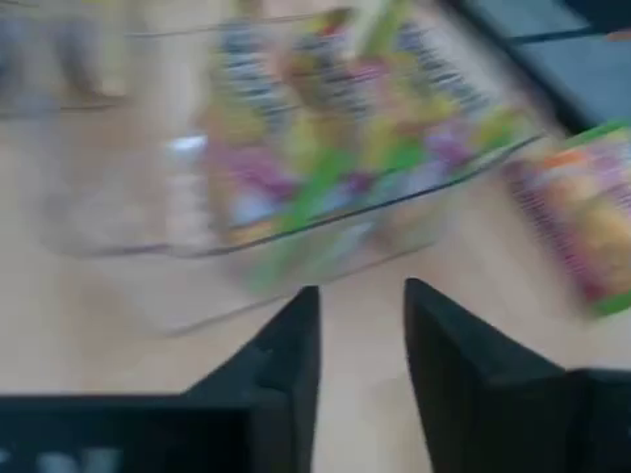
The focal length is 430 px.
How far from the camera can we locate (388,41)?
29.4 centimetres

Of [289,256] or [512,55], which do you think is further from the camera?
[512,55]

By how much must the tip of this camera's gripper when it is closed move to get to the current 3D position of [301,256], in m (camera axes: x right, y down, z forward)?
(-0.018, -0.006, 0.154)

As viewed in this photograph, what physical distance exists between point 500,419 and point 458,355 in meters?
0.013

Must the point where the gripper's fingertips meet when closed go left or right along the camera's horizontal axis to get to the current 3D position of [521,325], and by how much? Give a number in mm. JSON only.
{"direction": "right", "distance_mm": 122}

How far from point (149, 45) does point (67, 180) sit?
0.552 feet

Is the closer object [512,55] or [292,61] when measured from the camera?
[292,61]

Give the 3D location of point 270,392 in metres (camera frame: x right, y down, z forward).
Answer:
(-0.006, 0.021, 0.057)

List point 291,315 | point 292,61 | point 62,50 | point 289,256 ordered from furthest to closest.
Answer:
point 62,50
point 289,256
point 292,61
point 291,315

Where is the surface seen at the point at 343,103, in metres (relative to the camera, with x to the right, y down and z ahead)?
(0.014, -0.069, 0.220)

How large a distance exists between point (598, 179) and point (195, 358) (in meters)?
0.306

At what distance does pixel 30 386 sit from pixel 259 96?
0.607ft

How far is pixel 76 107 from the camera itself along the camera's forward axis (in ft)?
1.080

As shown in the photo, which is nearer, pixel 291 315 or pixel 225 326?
pixel 291 315

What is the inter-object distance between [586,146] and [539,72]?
127 mm

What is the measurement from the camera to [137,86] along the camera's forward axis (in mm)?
353

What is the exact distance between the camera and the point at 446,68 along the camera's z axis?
0.831 ft

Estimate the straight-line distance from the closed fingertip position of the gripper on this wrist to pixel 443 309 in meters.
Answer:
0.026

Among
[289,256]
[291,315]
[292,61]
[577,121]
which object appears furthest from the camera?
[577,121]

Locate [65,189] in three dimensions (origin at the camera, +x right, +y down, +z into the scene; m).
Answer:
(-0.168, -0.031, 0.284)

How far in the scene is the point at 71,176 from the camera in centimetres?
29.1

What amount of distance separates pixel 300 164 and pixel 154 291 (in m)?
0.121

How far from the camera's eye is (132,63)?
369 mm

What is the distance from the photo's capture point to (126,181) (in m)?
0.295

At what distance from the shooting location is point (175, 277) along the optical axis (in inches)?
10.18

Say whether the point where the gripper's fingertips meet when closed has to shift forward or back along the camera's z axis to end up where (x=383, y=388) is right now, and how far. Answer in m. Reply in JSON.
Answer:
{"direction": "forward", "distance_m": 0.129}

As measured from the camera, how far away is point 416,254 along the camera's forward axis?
295 mm
